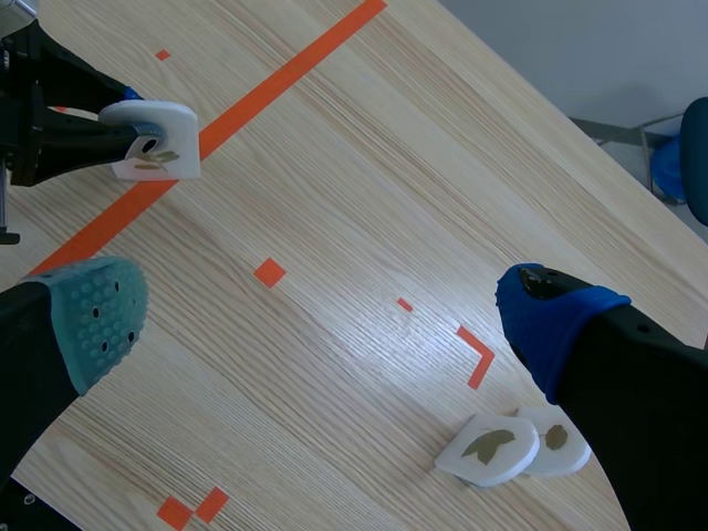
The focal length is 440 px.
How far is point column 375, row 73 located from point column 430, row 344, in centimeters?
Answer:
About 28.0 centimeters
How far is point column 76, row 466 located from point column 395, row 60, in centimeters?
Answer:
About 45.2 centimeters
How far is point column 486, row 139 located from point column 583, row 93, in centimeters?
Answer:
About 116.3 centimeters
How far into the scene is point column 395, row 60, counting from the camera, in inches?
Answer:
About 18.2 inches
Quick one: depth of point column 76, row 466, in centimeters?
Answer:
About 27.5 centimeters
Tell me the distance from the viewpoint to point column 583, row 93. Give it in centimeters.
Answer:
About 138.8 centimeters
